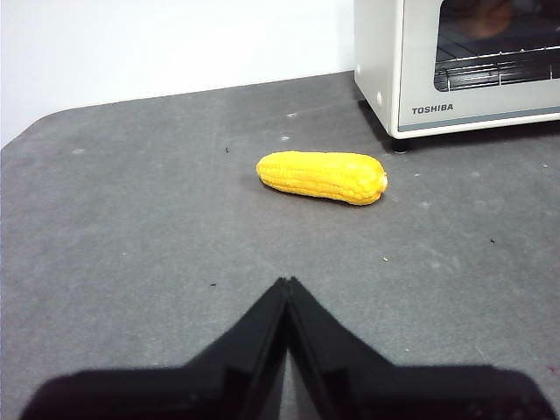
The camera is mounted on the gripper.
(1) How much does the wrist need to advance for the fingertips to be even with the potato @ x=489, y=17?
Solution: 28.7 centimeters
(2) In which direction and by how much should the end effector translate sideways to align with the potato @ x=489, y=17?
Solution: 17.9 centimeters right
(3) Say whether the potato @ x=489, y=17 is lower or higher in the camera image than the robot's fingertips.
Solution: higher
